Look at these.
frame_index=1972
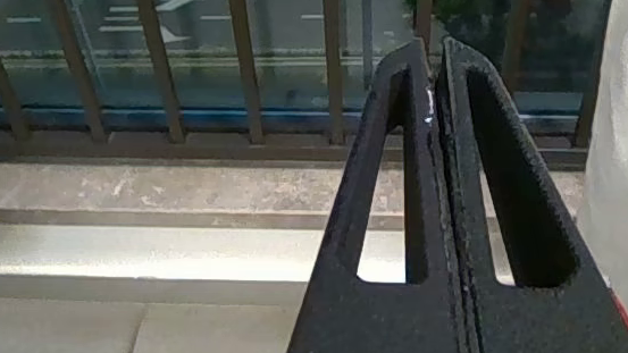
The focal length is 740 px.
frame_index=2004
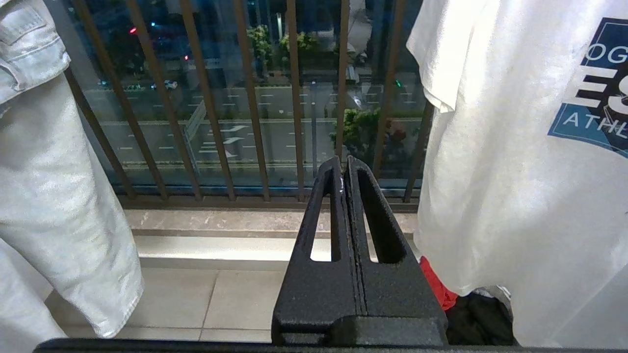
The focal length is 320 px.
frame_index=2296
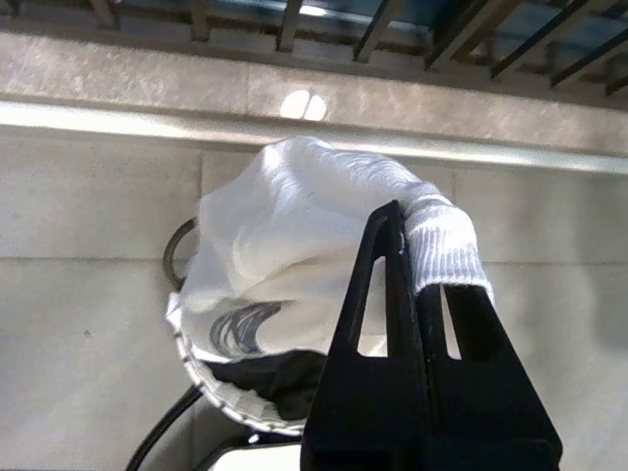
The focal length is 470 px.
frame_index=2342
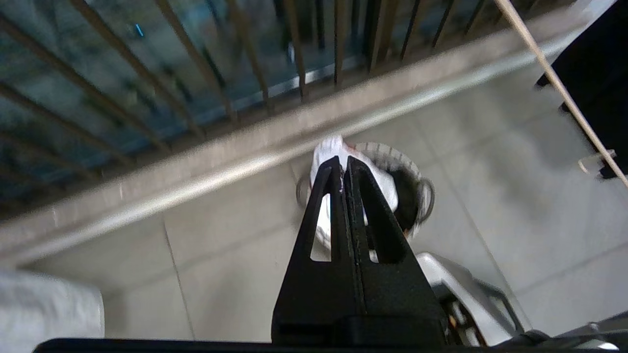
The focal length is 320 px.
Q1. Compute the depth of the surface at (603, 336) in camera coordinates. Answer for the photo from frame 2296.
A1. 1136mm.

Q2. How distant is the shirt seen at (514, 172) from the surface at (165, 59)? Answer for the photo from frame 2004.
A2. 876mm.

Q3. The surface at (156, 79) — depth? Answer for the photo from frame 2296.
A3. 830mm.

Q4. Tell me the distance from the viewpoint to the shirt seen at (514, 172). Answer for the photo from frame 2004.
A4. 447mm.

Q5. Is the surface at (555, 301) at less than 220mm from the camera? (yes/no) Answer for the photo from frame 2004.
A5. No.

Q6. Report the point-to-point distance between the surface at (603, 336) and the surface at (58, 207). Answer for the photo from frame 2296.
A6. 1274mm.

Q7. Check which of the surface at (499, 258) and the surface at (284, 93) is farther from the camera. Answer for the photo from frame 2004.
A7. The surface at (284, 93).

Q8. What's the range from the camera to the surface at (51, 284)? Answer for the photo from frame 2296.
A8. 947mm.

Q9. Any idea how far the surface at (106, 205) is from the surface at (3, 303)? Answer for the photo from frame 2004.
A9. 236mm.

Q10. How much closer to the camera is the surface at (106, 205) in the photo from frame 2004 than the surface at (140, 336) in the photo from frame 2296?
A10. 305mm.

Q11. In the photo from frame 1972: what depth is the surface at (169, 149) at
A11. 1180mm.

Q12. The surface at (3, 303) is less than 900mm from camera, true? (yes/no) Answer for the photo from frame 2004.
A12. Yes.

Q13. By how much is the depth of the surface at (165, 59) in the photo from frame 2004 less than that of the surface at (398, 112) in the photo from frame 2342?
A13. 425mm.

